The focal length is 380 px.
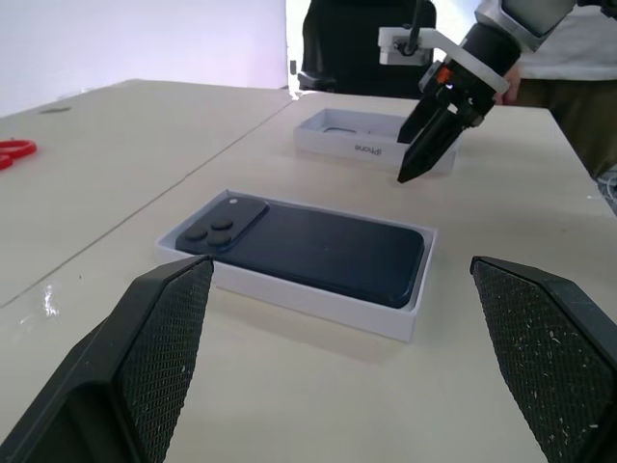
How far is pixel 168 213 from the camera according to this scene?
0.34 metres

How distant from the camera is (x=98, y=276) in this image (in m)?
0.27

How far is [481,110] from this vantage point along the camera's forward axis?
0.32m

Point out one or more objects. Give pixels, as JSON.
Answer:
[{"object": "lid", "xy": [358, 134]}]

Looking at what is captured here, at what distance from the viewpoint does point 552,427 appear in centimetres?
7.0

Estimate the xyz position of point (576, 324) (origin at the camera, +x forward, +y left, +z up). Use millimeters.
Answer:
(65, -46, -16)

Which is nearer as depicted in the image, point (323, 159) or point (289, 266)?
point (289, 266)

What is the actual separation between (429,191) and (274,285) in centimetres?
21.1

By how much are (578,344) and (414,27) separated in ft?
1.04

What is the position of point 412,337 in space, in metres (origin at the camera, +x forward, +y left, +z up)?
(0.216, -0.058, -0.058)

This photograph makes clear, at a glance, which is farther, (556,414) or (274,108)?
(274,108)

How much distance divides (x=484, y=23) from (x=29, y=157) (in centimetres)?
51.6

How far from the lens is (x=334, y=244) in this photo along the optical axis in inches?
9.71

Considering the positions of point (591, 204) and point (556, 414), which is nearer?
point (556, 414)

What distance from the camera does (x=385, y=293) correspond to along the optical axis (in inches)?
8.10

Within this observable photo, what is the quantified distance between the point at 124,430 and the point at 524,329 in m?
0.08

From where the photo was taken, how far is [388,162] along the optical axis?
416 mm

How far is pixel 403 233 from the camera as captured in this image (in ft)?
0.83
